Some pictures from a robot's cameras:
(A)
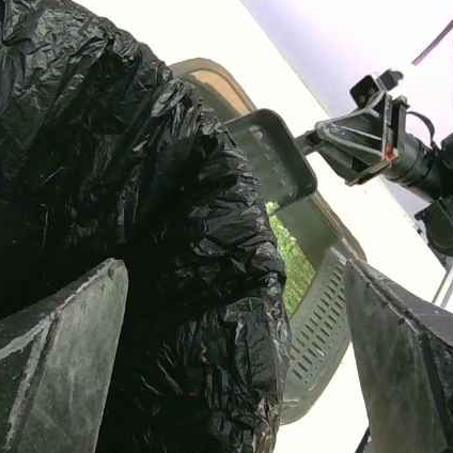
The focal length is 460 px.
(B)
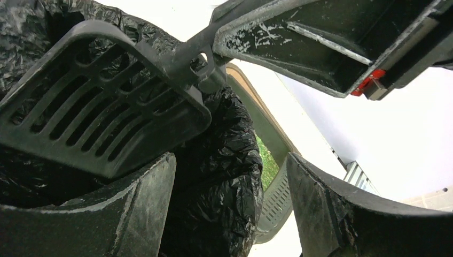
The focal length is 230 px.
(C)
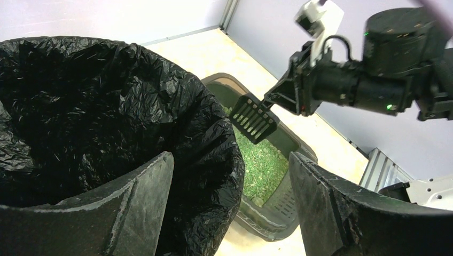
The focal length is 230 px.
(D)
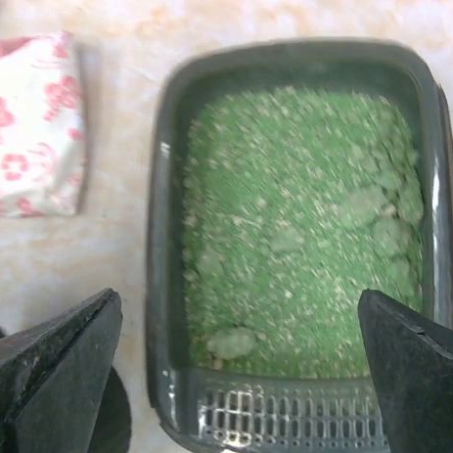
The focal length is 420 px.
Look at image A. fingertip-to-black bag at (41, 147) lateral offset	8.7 cm to the left
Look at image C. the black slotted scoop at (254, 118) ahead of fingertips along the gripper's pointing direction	23.7 cm
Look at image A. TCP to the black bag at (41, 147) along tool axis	7.4 cm
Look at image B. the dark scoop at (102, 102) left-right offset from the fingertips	8.0 cm to the left
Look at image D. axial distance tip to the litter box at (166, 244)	14.3 cm
